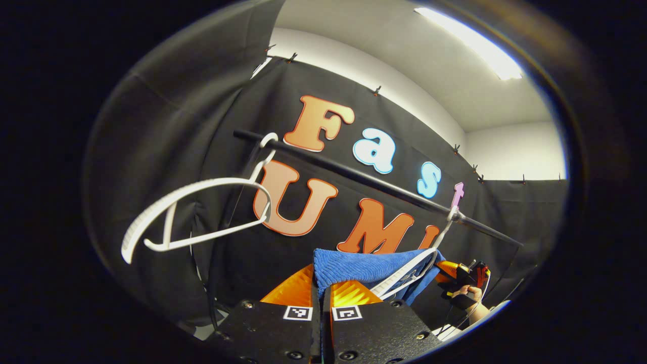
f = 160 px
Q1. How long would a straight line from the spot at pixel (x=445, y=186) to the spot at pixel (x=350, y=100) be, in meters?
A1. It's about 0.806 m.

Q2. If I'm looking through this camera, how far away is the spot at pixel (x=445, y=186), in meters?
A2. Estimated at 0.792 m.

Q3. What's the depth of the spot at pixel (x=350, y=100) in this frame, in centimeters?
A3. It's roughly 73.4 cm from the lens.

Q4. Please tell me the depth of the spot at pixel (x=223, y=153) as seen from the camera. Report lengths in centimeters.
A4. I'd estimate 60.6 cm.

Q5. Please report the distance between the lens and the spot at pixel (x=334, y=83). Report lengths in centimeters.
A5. Roughly 73.3 cm from the viewpoint.

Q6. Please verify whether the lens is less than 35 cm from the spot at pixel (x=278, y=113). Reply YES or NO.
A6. NO

